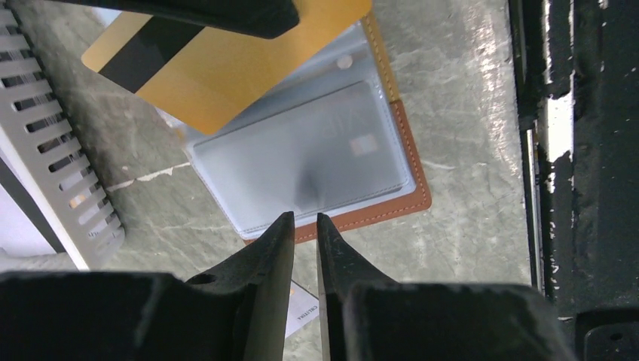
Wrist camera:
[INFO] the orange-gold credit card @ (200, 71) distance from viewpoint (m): 0.116
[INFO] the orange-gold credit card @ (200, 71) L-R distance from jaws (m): 0.037 left
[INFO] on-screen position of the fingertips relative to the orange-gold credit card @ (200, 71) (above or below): below
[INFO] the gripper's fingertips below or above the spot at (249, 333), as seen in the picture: above
